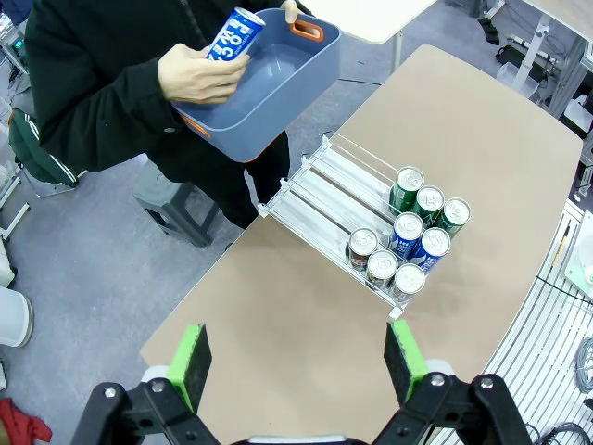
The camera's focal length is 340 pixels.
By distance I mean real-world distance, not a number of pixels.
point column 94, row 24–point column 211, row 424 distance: 79.8 centimetres
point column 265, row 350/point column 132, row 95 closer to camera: point column 132, row 95
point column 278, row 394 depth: 60.4 centimetres
